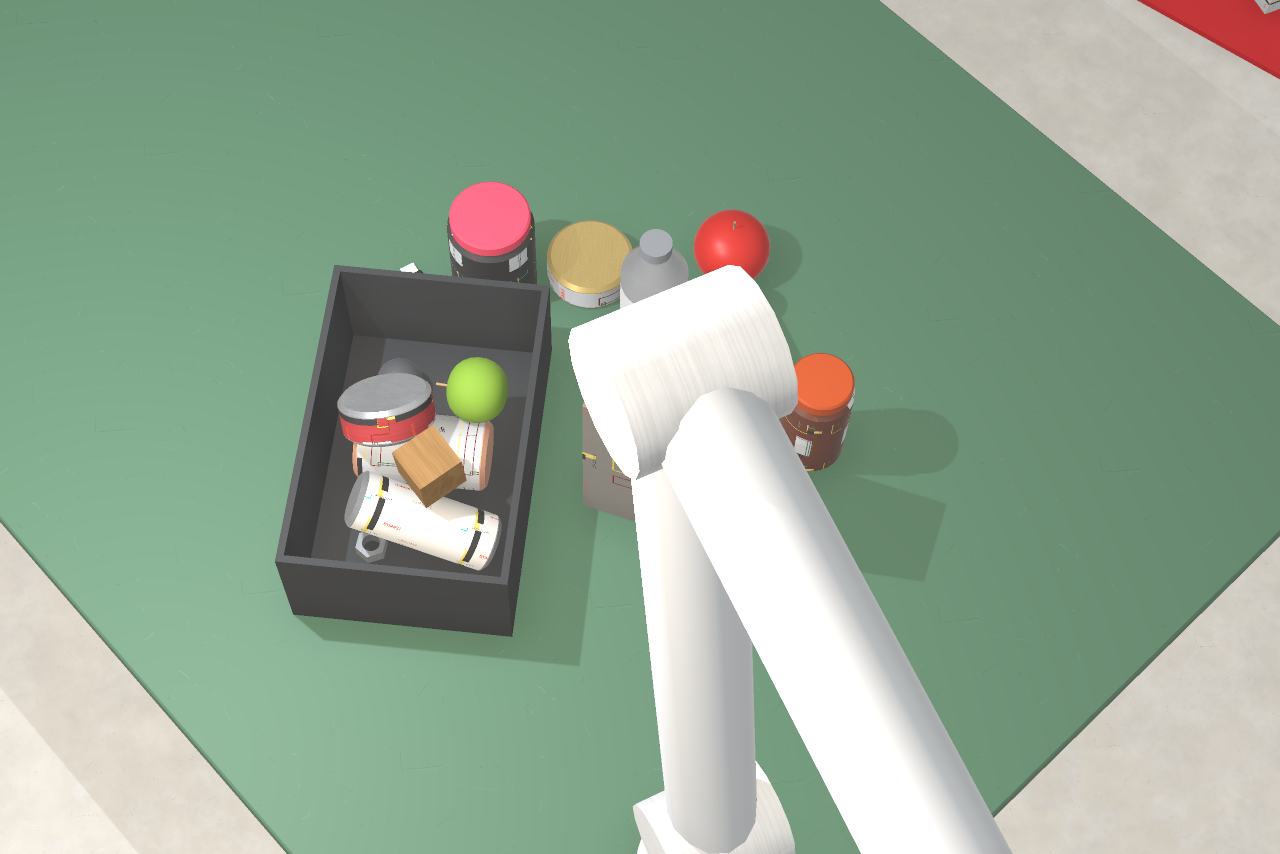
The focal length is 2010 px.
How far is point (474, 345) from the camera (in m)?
1.95
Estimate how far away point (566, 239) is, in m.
1.98
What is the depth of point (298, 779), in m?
1.75
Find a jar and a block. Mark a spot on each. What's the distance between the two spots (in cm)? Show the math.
Jar: pixel (820, 409), depth ≈ 179.3 cm
Block: pixel (429, 466), depth ≈ 175.9 cm
Difference across the image ≈ 34.8 cm
Depth difference = 179.3 - 175.9 = 3.4 cm
Distance = √(difference across the image² + depth difference²) = √(34.8² + 3.4²) = 35.0 cm
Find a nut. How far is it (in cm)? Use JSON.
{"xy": [370, 554], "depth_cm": 183.6}
